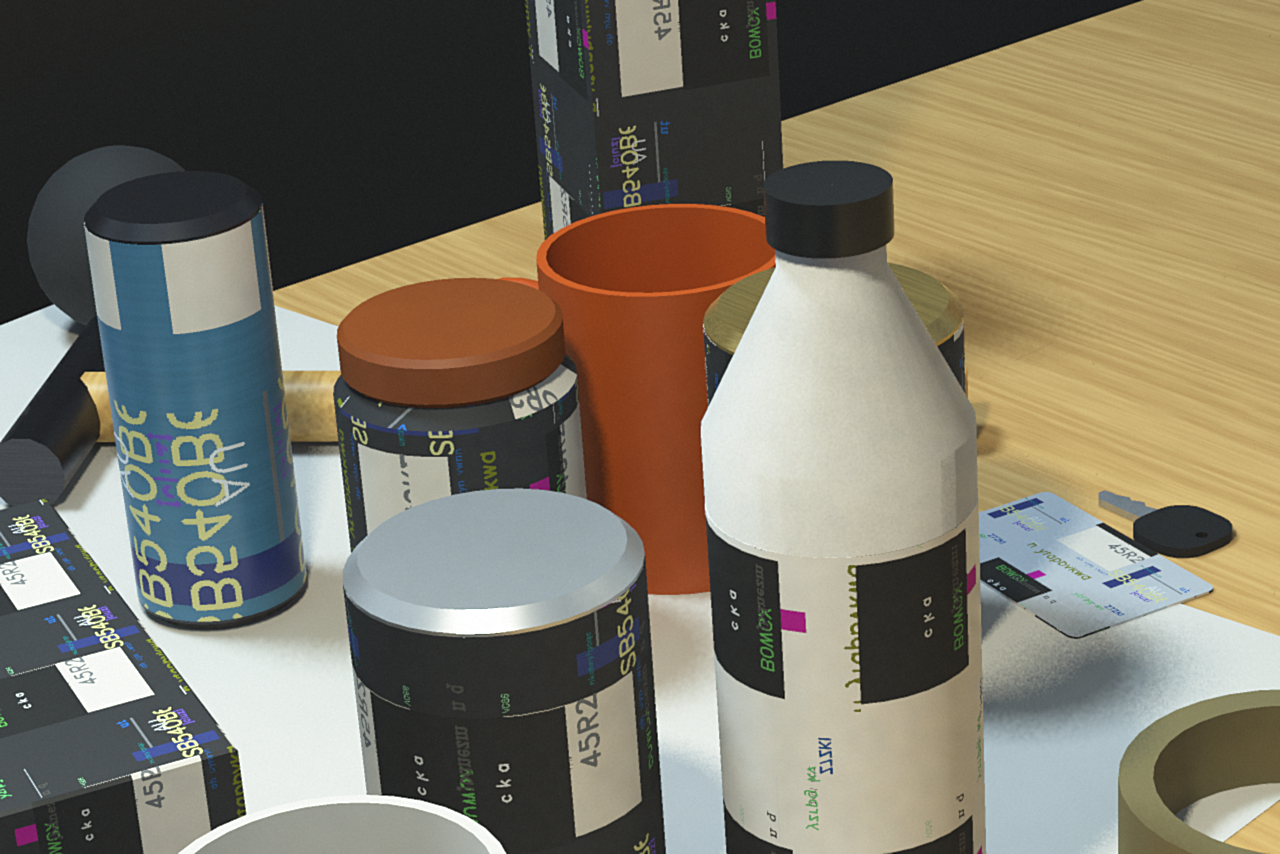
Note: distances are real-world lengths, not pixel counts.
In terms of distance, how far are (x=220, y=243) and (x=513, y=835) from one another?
24.4 centimetres

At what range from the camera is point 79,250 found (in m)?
1.176

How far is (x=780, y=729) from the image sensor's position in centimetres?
76.9

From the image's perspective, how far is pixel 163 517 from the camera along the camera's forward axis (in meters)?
0.973

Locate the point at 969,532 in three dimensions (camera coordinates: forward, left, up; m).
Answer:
(0.762, -0.078, -0.025)

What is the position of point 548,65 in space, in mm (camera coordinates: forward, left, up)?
(1144, 33, 129)

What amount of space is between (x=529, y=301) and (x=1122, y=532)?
0.690 ft

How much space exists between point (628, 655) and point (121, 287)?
0.810 feet

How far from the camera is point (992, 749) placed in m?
0.895

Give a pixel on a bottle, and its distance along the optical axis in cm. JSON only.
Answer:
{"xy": [844, 548], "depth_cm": 74.4}

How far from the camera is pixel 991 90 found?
141.4cm

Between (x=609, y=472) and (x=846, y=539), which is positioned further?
(x=609, y=472)

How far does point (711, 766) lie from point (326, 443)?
26.8 centimetres

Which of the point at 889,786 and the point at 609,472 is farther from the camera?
the point at 609,472

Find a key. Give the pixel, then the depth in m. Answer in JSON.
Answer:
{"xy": [1172, 526], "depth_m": 1.007}

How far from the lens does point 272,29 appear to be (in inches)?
60.86

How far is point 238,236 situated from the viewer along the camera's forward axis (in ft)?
3.098

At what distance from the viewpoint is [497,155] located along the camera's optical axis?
165.6 centimetres

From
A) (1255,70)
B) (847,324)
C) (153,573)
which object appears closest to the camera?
(847,324)
